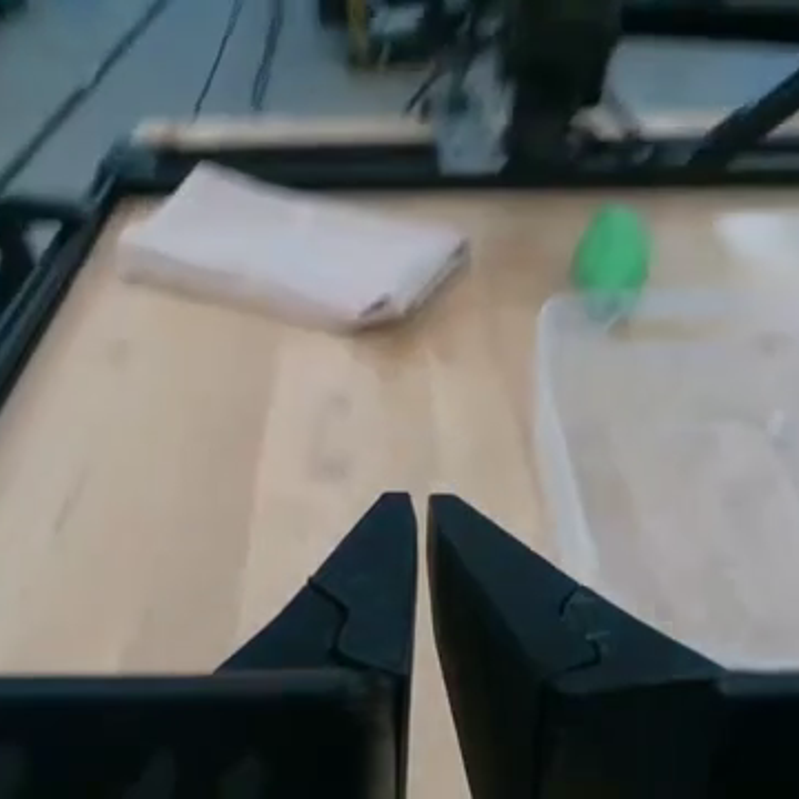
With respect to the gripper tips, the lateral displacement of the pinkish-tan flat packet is 58 millimeters to the left.
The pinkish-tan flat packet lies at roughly 525 millimeters from the camera.
